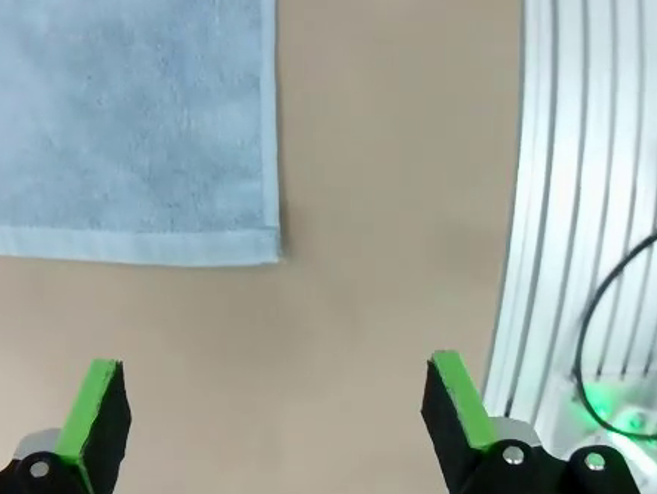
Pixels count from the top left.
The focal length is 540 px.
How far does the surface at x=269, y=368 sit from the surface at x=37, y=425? 16.5cm
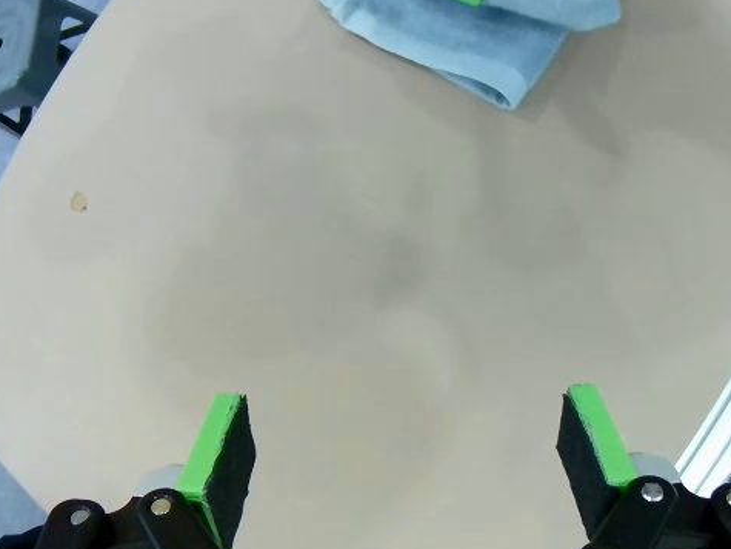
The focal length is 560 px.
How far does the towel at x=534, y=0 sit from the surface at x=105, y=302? 39.7cm
